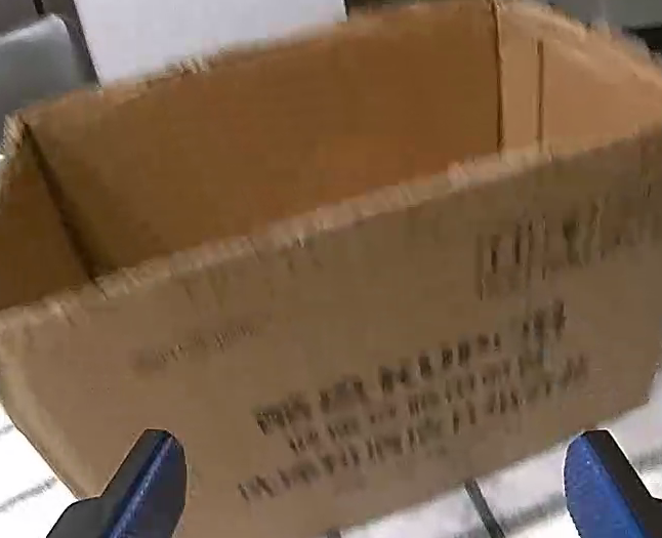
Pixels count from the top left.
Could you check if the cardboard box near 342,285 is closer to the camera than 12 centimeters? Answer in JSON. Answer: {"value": false}
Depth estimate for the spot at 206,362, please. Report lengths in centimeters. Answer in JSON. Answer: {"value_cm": 16}
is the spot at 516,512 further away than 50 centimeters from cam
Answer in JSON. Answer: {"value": false}
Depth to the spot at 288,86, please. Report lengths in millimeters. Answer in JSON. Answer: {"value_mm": 273}
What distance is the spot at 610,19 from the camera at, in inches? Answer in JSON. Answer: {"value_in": 78}
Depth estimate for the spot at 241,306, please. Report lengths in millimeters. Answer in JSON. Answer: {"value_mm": 153}
